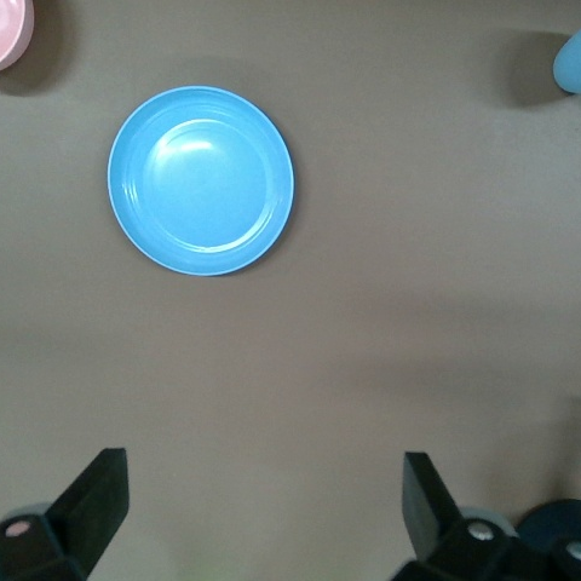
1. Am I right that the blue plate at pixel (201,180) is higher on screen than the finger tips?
Yes.
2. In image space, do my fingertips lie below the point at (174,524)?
No.
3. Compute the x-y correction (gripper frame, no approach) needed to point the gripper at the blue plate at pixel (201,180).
Move 9.5 centimeters left and 14.1 centimeters up.
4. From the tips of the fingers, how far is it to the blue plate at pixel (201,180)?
The fingertips are 41.0 centimeters from the blue plate.
